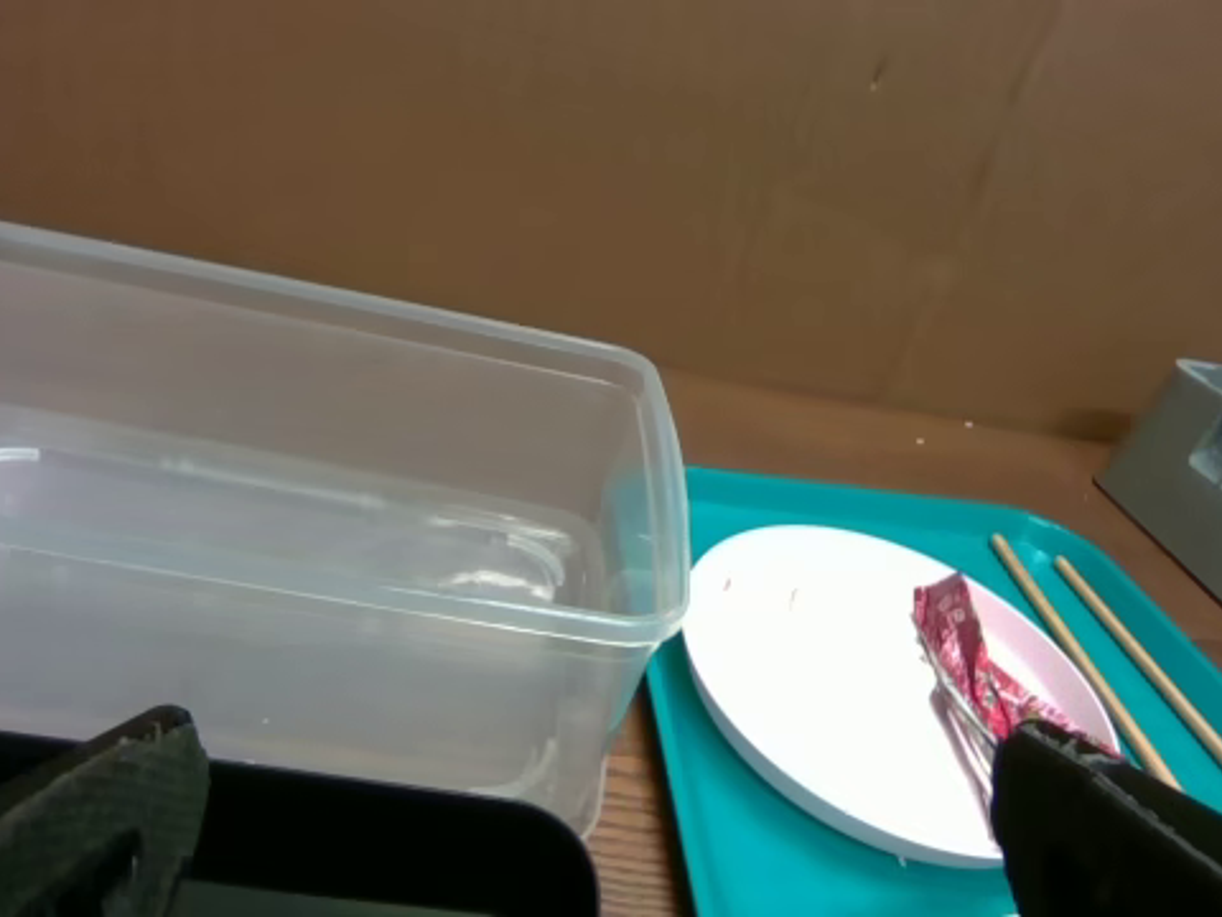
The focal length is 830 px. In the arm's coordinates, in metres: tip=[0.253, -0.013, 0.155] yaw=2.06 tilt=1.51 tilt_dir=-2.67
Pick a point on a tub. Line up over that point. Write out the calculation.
Tub: at (245, 533)
Going straight down, the gripper lands: below the image
Offset right in the image ≈ -0.122 m
Offset up in the image ≈ 0.228 m
Image right, in the arm's axes = (cos(yaw), sin(yaw)) = (cos(2.06), sin(2.06)) = (-0.470, 0.883)
Image up, in the arm's axes = (-sin(yaw), cos(yaw)) = (-0.883, -0.470)
Move = offset right · image right + offset up · image up = -0.122 · (-0.470, 0.883) + 0.228 · (-0.883, -0.470) = (-0.144, -0.215) m
Goal = tip + move = (0.253, -0.013) + (-0.144, -0.215) = (0.109, -0.228) m
Length of the move = √((-0.144)² + (-0.215)²) = 0.259 m
Lined up before the move (within 0.02 m)? 0.259 ≥ 0.02, so no
